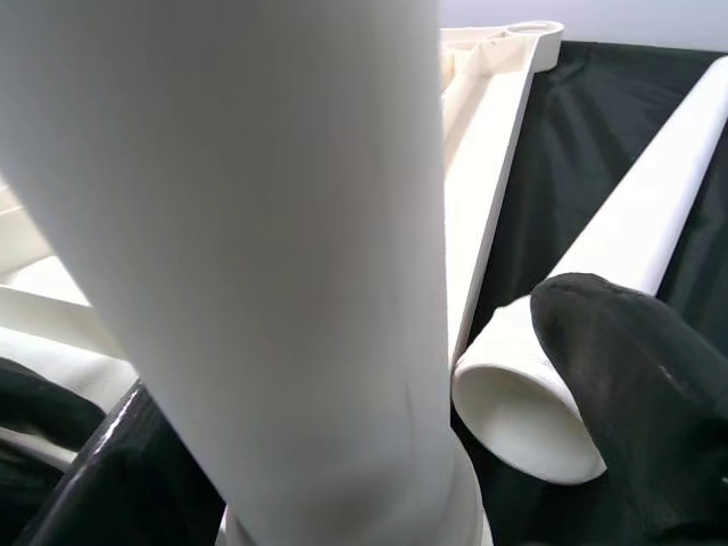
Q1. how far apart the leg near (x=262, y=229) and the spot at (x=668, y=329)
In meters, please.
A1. 0.059 m

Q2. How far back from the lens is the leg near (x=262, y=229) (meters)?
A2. 0.050 m

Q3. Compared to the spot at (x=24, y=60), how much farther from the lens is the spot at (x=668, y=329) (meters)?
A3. 0.028 m

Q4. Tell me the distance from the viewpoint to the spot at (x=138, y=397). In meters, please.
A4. 0.065 m

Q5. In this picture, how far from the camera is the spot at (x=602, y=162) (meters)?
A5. 0.312 m

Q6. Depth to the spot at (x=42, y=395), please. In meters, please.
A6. 0.162 m

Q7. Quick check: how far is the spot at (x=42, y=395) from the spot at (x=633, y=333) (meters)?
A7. 0.184 m

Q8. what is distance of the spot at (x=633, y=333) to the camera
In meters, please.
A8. 0.068 m

